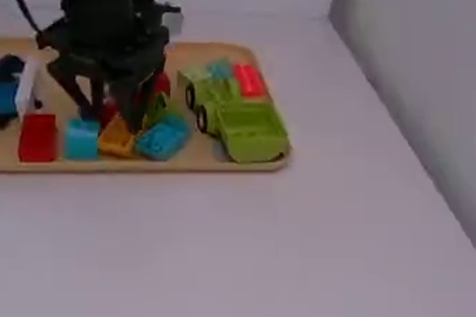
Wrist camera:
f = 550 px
(1) Edge to edge, how wide is the green vehicle near (x=251, y=124)? Measure in cm. Just the number.
Solution: 6.8
(2) Now find how far the small yellow plastic block near (x=115, y=141) is from the green vehicle near (x=251, y=124). Measure in cm. Just the number.
Solution: 14.7
(3) please estimate depth for the green vehicle near (x=251, y=124)
Measure in cm. Just the number.
Solution: 59.0
